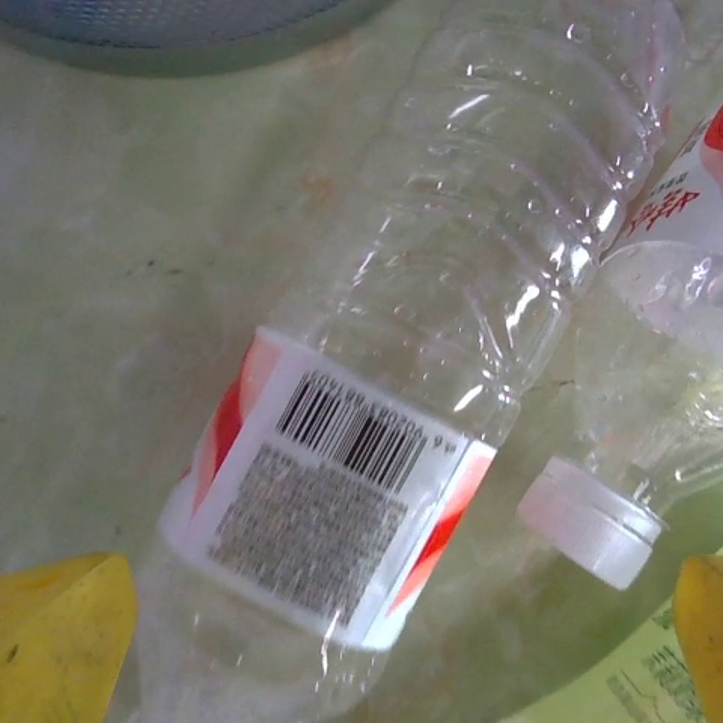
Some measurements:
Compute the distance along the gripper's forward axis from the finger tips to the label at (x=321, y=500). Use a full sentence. The along-axis distance from the fingertips to the label at (x=321, y=500) works out to 2.0cm.
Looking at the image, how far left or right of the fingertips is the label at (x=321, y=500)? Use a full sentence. The lateral shift required before the jaws line up with the label at (x=321, y=500) is 1.6cm to the left.
